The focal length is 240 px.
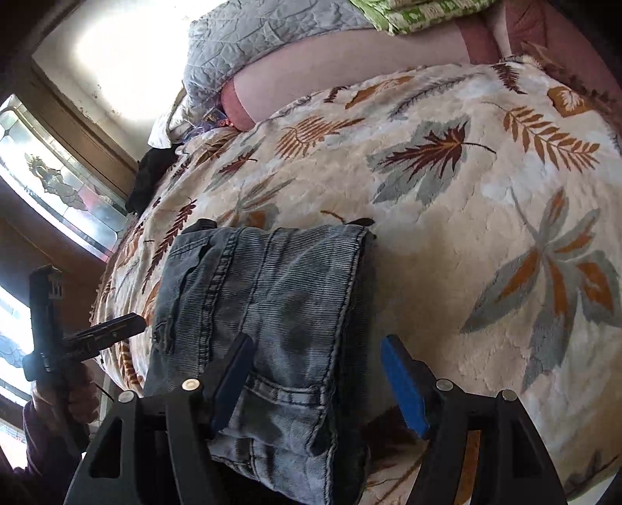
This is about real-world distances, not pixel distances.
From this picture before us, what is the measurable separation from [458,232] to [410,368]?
0.13m

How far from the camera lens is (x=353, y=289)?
135 mm

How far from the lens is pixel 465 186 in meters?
0.17

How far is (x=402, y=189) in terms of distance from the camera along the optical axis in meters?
0.21

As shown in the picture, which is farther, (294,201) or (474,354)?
(294,201)

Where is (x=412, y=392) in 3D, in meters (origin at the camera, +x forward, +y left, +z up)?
(0.069, -0.033, -0.040)

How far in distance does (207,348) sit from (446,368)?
155mm

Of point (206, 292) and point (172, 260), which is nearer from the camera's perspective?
point (206, 292)

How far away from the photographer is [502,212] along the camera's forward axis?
0.14 meters

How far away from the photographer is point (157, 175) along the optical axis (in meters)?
0.71

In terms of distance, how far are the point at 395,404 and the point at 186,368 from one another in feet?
0.48

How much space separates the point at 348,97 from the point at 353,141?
20.4 cm

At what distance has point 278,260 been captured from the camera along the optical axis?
160 mm

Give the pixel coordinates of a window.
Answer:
(51, 186)

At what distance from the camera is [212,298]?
160mm

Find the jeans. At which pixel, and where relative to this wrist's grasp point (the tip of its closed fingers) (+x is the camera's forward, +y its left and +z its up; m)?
[264,310], offset (0.014, 0.032, 0.014)

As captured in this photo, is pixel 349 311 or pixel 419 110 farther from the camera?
pixel 419 110

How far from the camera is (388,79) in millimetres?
362

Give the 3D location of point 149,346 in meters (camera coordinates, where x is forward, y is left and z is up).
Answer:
(0.264, 0.232, -0.100)
